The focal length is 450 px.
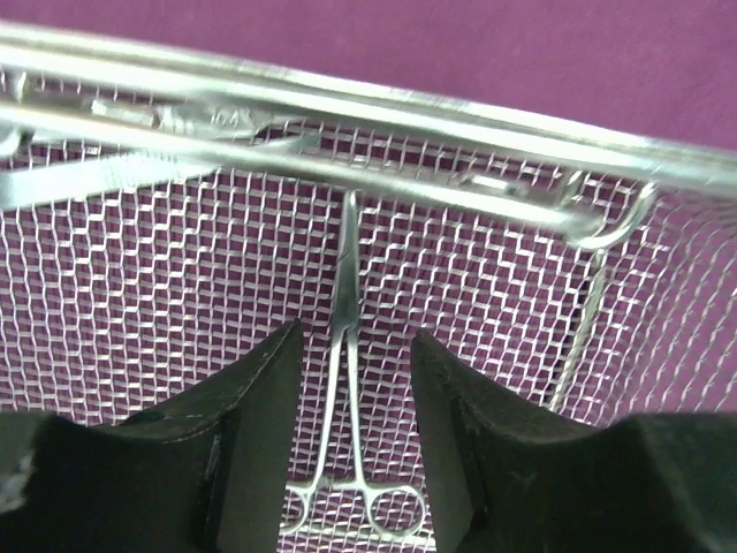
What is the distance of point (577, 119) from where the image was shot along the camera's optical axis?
0.134 metres

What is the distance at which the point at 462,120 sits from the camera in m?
0.070

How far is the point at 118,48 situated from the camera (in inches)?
2.54

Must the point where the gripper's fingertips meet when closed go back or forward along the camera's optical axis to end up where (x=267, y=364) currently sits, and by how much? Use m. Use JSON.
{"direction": "back", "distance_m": 0.044}

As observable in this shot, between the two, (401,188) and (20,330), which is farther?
(20,330)

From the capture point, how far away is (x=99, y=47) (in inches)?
2.53

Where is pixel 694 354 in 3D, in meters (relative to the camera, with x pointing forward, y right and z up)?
(0.162, 0.122, -0.027)

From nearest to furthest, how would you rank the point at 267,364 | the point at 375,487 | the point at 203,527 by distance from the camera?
1. the point at 203,527
2. the point at 267,364
3. the point at 375,487

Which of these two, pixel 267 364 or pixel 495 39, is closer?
pixel 267 364

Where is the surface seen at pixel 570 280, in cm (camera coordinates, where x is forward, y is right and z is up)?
(15.3, 7.1, 0.0)

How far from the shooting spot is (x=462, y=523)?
7.3cm

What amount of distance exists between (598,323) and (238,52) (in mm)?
145

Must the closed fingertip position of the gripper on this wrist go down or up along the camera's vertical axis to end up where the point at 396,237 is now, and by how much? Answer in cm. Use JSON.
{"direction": "up", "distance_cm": 3.2}

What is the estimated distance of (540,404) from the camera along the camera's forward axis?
0.169m

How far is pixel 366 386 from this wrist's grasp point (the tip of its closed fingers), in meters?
0.027

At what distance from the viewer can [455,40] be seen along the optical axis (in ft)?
0.414

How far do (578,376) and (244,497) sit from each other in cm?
13.5

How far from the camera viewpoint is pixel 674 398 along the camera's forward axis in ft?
0.557

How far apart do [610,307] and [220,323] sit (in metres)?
0.135

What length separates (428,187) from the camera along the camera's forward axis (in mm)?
77

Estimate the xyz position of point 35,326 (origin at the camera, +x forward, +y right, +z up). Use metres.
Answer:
(0.154, -0.112, -0.016)

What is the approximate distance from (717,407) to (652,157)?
0.494 feet

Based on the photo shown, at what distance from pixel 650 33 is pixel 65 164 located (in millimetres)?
173

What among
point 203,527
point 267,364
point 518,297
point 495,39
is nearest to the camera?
point 203,527

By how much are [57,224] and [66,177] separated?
1.8 centimetres

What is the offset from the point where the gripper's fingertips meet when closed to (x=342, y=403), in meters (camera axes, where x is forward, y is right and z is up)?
(0.019, -0.005, -0.027)
